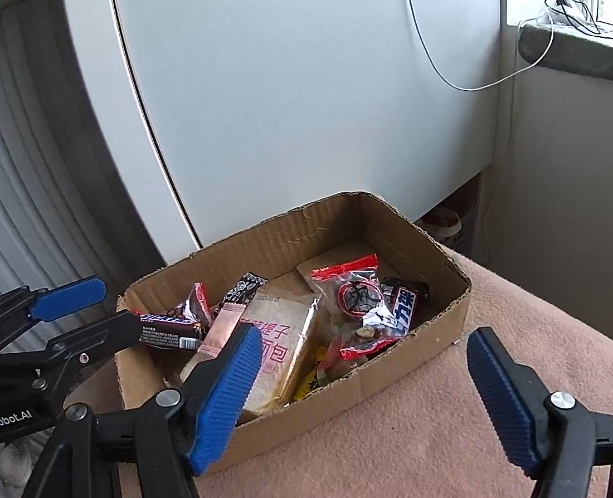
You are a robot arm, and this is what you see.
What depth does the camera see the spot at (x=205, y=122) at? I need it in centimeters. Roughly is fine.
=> Around 29 cm.
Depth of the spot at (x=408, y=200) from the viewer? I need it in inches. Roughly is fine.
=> Around 21 in.
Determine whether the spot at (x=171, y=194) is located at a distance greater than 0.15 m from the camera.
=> Yes.
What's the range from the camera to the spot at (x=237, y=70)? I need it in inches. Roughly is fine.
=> Around 11 in.
